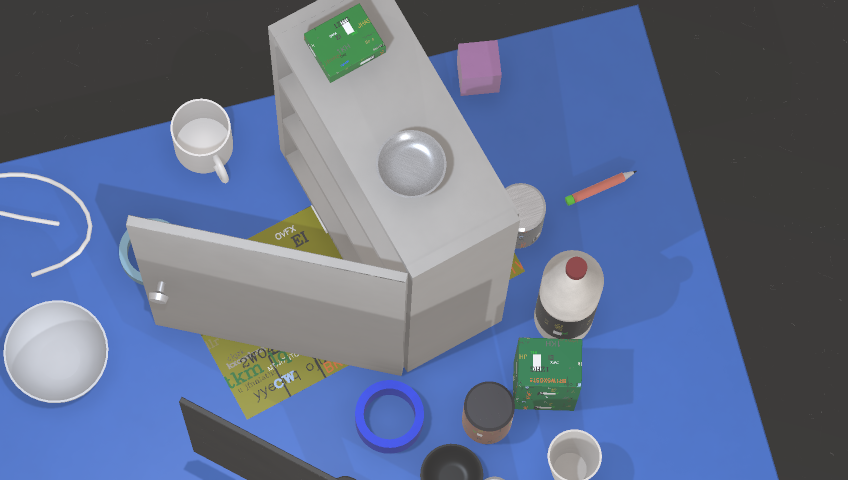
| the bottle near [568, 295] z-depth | 4.47 m |
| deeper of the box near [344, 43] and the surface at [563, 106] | the surface at [563, 106] |
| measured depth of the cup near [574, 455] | 4.67 m |
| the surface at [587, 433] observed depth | 4.57 m |
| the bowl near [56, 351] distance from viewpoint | 4.70 m |
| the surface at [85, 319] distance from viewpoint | 4.68 m |
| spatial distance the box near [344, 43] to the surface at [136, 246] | 0.39 m |
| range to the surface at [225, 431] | 4.24 m |
